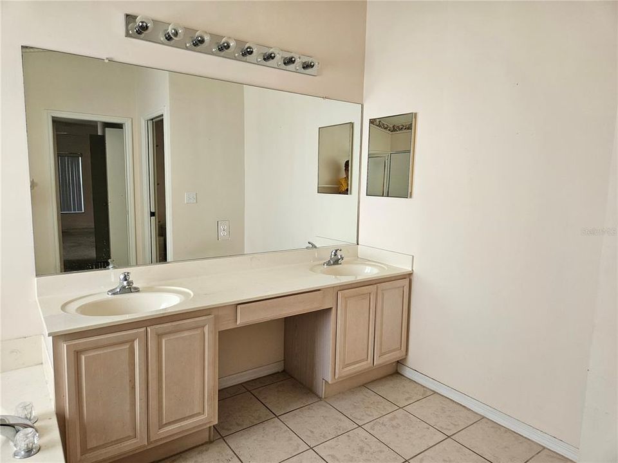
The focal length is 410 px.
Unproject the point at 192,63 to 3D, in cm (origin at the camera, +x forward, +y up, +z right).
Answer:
(232, 95, -66)

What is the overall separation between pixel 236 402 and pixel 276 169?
152 centimetres

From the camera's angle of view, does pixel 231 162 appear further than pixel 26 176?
Yes

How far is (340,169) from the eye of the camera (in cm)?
307

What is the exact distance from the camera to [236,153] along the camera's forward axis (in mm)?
2564

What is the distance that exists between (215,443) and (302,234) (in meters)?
1.41

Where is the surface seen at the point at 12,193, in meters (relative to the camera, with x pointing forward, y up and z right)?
(1.88, 0.17, -1.36)

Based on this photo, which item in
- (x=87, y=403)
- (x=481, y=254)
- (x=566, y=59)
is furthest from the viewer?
(x=481, y=254)

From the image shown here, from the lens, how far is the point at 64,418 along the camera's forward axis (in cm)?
162

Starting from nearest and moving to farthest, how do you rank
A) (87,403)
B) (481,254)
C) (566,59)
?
1. (87,403)
2. (566,59)
3. (481,254)

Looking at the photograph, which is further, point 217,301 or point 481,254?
point 481,254

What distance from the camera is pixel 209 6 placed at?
2.31 meters

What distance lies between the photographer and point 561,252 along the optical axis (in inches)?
80.0

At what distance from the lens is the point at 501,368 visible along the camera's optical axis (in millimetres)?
2322

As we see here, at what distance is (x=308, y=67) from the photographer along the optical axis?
8.97ft

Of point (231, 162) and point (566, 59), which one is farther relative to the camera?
point (231, 162)

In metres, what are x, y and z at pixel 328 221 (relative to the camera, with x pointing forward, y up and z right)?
(3.04, 0.07, 0.15)

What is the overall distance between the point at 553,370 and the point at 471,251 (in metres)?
0.74

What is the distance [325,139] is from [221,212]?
98cm

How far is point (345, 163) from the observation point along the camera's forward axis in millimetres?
3080

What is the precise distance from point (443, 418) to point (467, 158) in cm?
154

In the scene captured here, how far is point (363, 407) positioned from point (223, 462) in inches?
36.1

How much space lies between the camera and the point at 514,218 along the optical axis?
222 cm
